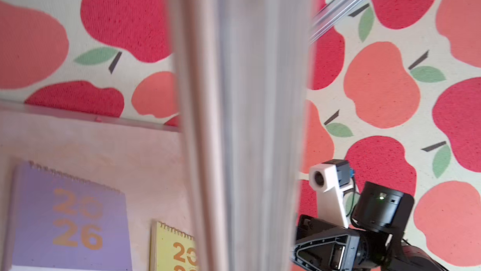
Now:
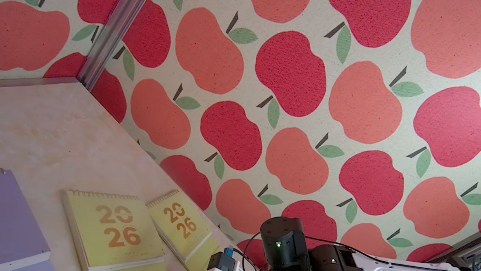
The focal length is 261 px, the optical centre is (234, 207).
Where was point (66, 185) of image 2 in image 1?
[157, 216]
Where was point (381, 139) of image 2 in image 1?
[469, 265]
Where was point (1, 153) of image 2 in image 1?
[122, 177]
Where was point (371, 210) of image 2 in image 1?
out of view
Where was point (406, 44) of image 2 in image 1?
out of view
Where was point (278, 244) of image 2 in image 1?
moved
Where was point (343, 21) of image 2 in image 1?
[445, 141]
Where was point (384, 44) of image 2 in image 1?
out of view
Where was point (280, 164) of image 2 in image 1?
hidden
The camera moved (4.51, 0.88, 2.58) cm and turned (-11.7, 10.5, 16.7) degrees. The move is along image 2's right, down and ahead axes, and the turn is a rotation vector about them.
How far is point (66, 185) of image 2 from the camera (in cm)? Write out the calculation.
In image 1: (157, 216)
Lens distortion: small
With the camera's turn undone = (157, 216) rotated by (11.7, -10.5, -16.7) degrees = (100, 193)
Disparity in x = 100 − 66 = 34 px
Pixels from centre = 100 − 234 = -134 px
Depth = (focal length × move right − pixels from centre × move ahead) / disparity = (261 × 4.51 − (-134) × 2.58) / 34 = (1177.11 − (-345.72)) / 34 = 1522.83 / 34 = 44.8 cm
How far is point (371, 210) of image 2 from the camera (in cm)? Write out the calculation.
In image 1: out of view, so can't triangulate
Depth ≈ 73.2 cm
